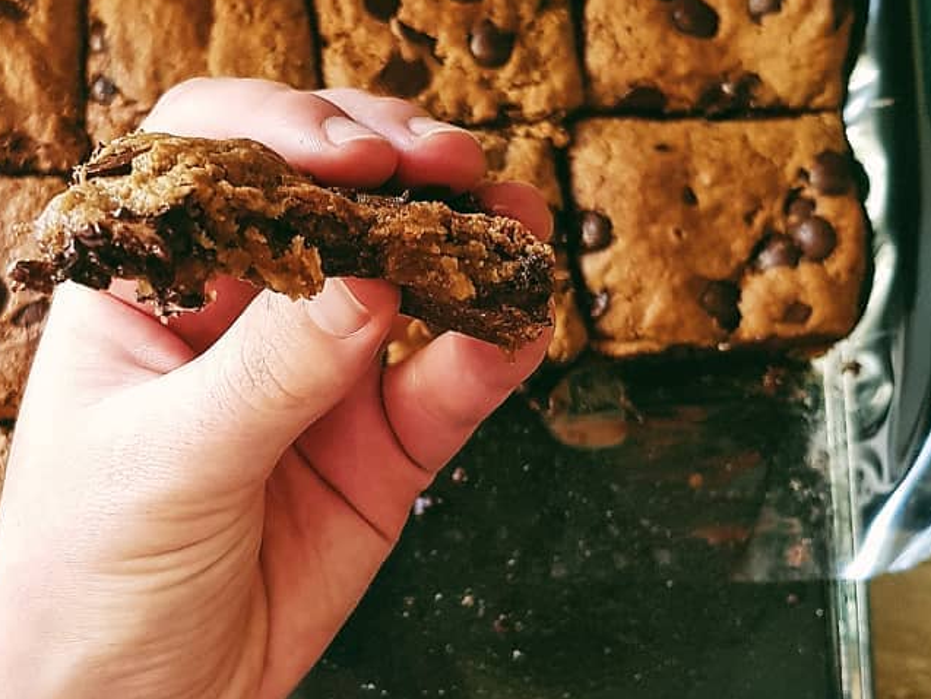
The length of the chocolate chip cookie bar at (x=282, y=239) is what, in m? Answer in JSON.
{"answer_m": 0.087}

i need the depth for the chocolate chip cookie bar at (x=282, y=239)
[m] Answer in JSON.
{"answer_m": 0.341}

